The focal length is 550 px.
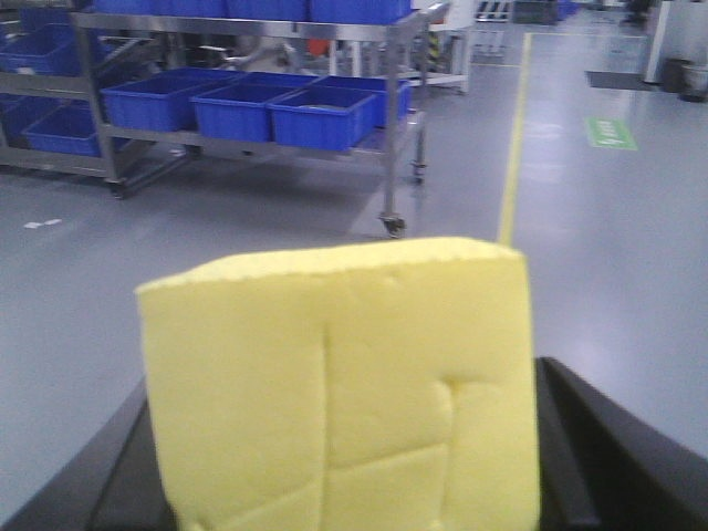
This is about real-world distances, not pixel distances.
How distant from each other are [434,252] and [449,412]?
2.5 cm

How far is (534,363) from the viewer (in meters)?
0.106

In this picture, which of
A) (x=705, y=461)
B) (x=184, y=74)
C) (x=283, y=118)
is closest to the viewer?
(x=705, y=461)

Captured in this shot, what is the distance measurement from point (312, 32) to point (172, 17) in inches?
24.37

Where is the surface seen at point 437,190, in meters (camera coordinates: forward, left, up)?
(2.849, -0.432, 0.291)

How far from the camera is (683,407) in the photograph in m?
1.522

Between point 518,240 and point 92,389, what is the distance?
171.3cm

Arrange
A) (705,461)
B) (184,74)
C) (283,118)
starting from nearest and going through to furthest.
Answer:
(705,461) < (283,118) < (184,74)

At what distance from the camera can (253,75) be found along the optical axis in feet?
9.102

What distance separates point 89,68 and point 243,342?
9.280 ft

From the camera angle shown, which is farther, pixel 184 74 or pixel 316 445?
pixel 184 74

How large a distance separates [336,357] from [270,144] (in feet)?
7.616

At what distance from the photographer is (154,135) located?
2502 millimetres

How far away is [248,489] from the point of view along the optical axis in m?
0.082

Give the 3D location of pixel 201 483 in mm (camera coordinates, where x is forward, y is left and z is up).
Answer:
(82, 23, -35)

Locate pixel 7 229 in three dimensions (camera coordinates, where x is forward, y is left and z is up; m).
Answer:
(2.522, 1.590, 0.078)

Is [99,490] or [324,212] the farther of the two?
[324,212]

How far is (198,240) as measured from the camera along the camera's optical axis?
2411 mm

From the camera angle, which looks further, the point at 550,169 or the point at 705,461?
the point at 550,169

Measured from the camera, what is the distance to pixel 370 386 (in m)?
0.082

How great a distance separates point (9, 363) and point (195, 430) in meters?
1.955

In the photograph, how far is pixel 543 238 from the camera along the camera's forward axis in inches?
93.84

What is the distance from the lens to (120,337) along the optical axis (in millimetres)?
1811
